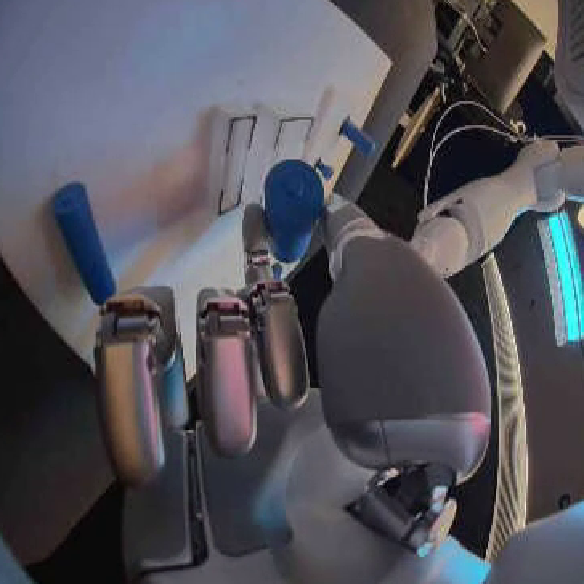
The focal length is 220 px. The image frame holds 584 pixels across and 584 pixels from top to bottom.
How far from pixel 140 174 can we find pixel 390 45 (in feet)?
0.983

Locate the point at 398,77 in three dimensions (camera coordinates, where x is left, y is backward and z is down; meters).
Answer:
(-0.187, -0.276, -0.302)

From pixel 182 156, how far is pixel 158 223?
0.111ft

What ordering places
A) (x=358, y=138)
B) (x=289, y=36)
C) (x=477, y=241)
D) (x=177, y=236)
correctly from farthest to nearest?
(x=477, y=241), (x=358, y=138), (x=177, y=236), (x=289, y=36)

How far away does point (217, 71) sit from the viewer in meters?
0.078

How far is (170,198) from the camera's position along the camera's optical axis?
0.105 meters

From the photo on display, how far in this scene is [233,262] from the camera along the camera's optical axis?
0.708 feet

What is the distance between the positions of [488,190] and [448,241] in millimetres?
136

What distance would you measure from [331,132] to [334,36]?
0.332 ft

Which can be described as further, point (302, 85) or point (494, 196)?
point (494, 196)

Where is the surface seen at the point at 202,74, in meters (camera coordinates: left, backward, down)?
(0.042, -0.074, -0.077)

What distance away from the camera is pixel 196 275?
0.172 metres

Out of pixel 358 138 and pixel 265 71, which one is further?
pixel 358 138

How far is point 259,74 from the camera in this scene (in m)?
0.097

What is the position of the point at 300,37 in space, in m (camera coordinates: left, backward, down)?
(-0.003, -0.096, -0.125)

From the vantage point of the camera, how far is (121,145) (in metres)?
0.065

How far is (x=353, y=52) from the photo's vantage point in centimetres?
14.2

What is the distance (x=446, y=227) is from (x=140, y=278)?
0.371 meters

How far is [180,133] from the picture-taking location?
0.281ft

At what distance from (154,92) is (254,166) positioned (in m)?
0.075

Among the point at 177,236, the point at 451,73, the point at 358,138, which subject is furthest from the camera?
the point at 451,73

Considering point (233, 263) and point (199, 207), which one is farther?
point (233, 263)

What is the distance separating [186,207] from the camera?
120mm
